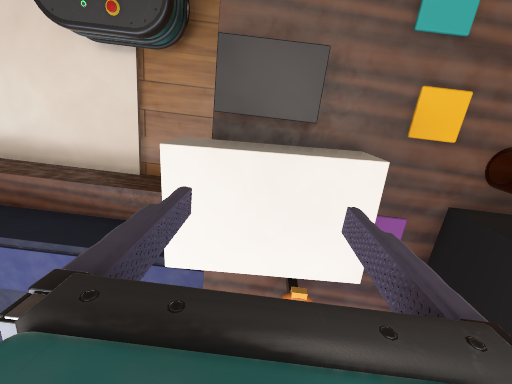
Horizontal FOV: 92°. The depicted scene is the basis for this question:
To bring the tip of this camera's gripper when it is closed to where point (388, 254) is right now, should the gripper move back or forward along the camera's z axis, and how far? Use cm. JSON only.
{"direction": "back", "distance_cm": 7.2}

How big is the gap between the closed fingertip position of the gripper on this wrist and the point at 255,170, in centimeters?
18.1

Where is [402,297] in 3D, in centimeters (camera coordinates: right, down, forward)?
(7.1, 5.1, 11.9)

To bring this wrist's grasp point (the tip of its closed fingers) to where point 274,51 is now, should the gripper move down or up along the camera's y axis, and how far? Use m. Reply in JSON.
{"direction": "up", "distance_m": 0.239}

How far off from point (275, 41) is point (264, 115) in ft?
0.370

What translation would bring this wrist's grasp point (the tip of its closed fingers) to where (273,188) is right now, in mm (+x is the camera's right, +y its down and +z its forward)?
(18, -21, 181)

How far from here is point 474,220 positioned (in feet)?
1.439

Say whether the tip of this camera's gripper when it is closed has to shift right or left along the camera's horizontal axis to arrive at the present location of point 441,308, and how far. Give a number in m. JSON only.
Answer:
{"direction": "right", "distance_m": 0.063}

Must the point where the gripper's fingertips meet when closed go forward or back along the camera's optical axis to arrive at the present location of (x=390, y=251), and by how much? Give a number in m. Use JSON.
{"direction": "back", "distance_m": 0.071}

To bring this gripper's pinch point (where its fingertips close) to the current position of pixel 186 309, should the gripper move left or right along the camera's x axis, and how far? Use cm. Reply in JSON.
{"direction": "left", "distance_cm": 2.9}

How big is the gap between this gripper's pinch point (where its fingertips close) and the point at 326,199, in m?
0.210

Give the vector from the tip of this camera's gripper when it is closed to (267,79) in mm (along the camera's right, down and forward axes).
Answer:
(9, -201, 198)

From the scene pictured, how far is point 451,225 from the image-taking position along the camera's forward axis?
19.19 inches

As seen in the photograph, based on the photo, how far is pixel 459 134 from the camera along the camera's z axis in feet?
1.504

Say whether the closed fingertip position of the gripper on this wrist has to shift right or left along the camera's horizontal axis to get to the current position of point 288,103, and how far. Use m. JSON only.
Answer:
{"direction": "right", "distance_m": 0.045}

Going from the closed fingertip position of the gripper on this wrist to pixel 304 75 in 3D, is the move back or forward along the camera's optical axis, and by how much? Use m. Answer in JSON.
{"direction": "forward", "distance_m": 0.194}

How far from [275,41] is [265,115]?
11.2 cm

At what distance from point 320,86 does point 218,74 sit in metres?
0.169

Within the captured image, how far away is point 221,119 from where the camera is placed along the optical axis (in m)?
0.466

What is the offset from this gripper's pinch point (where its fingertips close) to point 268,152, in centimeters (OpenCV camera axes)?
(0.9, -7.5, 16.5)
